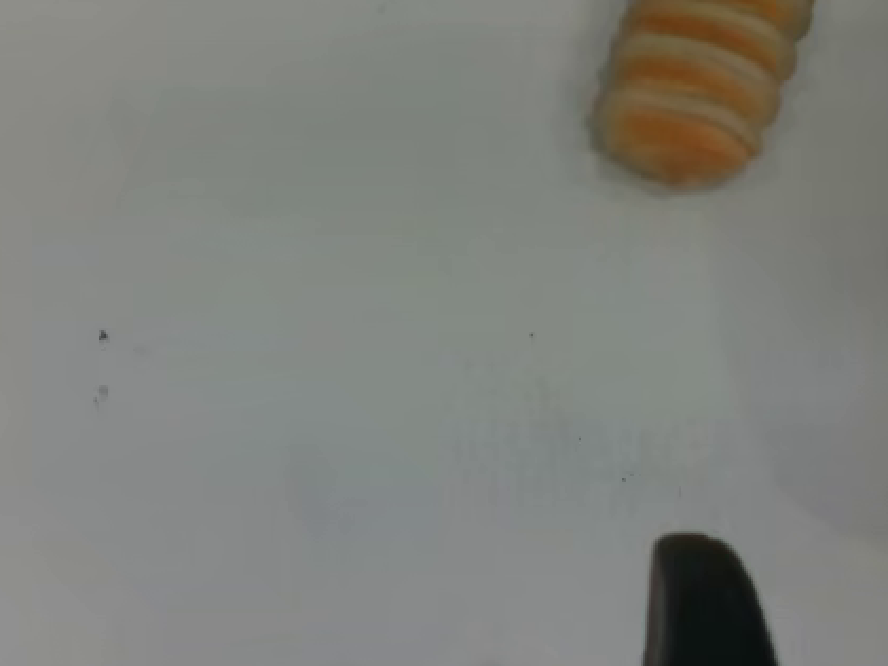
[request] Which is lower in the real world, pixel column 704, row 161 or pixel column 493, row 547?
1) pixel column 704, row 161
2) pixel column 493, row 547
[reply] 2
